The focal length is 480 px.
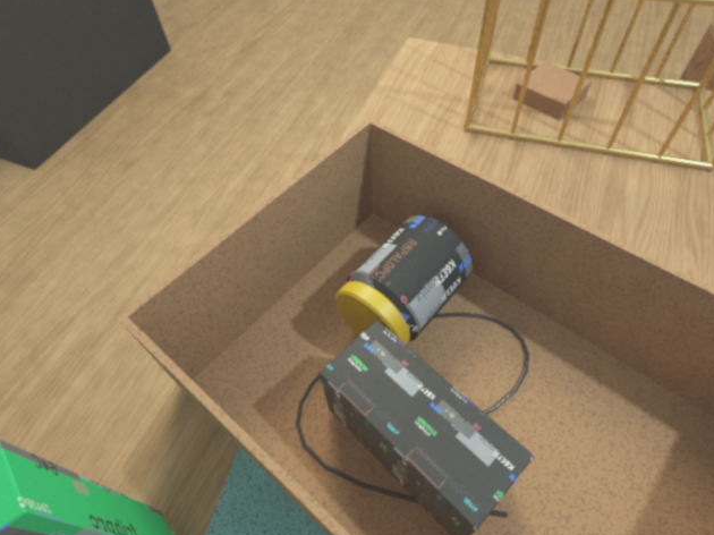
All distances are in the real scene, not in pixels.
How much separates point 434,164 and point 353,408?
20.8 centimetres

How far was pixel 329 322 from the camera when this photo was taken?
0.438m

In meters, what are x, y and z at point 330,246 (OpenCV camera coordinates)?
(-0.027, -0.021, 0.479)

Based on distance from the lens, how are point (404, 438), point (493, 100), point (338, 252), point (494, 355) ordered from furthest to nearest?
point (493, 100) → point (338, 252) → point (494, 355) → point (404, 438)

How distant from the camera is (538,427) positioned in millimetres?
375

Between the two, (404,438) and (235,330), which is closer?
(404,438)

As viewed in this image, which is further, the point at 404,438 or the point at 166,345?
the point at 166,345

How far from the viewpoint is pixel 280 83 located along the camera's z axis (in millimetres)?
1985

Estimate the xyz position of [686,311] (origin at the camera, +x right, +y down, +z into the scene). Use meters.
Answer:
(0.223, 0.030, 0.326)

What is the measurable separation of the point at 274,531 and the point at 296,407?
3.54 inches

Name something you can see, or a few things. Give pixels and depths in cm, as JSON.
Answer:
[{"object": "jar", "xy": [406, 279], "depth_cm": 37.0}, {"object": "box", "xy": [551, 90], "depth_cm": 59.0}]

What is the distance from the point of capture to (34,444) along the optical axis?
1.158m

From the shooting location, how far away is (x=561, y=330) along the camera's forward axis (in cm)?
42.3

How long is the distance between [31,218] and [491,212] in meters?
1.710

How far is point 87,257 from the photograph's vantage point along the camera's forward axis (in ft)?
4.890

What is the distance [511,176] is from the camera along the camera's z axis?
54.1 centimetres

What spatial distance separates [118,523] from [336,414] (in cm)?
16.2

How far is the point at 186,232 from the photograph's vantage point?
60.29 inches
